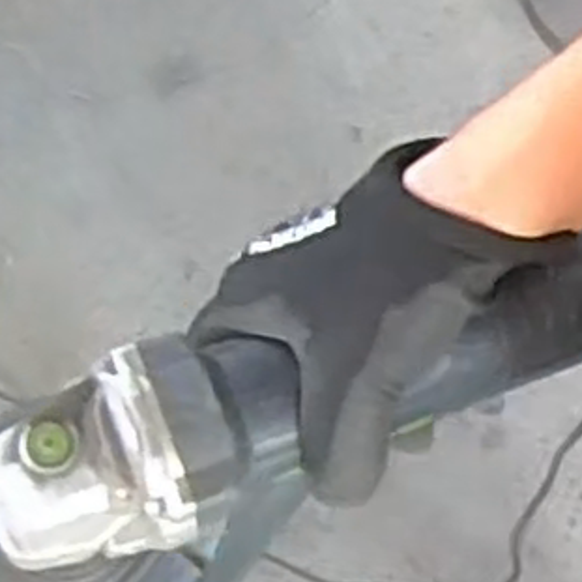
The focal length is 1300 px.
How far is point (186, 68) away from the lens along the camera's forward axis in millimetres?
1721

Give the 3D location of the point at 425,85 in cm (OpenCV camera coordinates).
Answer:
(17.3, -26.6, 167.5)

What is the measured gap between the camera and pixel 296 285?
456 millimetres

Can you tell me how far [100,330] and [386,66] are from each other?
524 mm

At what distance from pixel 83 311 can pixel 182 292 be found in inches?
4.66

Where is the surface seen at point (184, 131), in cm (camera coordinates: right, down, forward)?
(-13.8, -20.6, 167.4)

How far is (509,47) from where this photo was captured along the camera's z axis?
1.681 m

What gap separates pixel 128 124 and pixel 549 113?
131.3 centimetres

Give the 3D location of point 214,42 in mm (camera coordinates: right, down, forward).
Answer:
(-103, -334, 1731)

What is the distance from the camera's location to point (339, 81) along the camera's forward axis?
1684 millimetres

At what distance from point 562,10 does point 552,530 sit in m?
0.700

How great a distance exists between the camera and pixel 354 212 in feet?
1.482

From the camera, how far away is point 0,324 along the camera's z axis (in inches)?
58.38

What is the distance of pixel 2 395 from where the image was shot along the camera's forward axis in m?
1.452

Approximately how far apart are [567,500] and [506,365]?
977 mm

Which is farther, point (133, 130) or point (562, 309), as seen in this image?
point (133, 130)

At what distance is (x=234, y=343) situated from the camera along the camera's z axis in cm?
47.3

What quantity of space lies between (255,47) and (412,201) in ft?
4.296

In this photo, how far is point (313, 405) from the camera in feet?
1.441

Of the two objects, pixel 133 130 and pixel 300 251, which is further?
pixel 133 130
